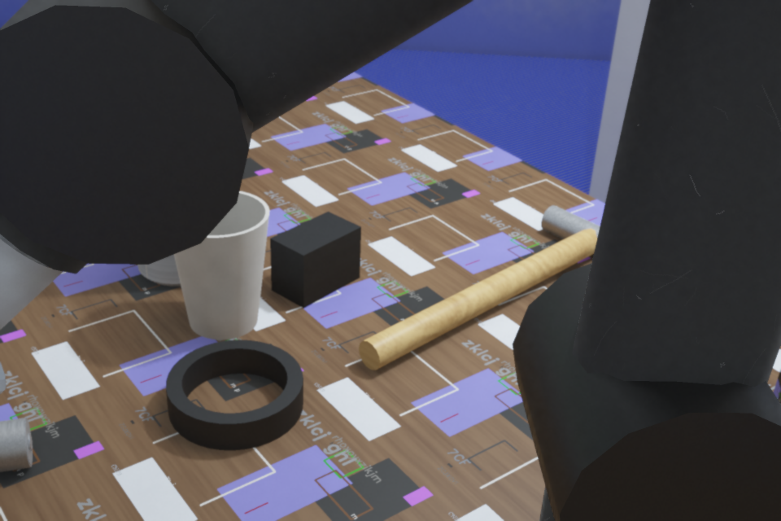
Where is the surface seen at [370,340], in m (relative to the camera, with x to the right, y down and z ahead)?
(-0.015, 0.062, 0.736)

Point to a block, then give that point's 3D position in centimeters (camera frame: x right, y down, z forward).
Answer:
[315, 259], at (-6.4, -0.1, 80.3)

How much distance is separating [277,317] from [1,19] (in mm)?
3492

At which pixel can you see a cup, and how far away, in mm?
[226,272], 732 mm

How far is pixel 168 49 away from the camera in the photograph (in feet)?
1.080

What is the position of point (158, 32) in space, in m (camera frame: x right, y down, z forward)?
(-0.080, -0.078, 0.326)

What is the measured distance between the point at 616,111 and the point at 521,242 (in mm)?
1537

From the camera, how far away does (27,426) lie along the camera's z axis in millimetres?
634

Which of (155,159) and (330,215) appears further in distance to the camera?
(330,215)

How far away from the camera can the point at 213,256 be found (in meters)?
0.720

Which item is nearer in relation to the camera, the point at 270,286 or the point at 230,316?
the point at 230,316

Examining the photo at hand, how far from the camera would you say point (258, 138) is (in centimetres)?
112.3

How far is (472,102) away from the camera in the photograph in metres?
3.340

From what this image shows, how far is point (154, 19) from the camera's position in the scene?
326 millimetres

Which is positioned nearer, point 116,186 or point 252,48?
point 252,48

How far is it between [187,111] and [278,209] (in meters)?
0.631

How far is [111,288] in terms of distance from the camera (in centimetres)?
83.1

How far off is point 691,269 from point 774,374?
0.481 metres

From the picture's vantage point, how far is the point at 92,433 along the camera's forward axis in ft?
2.195
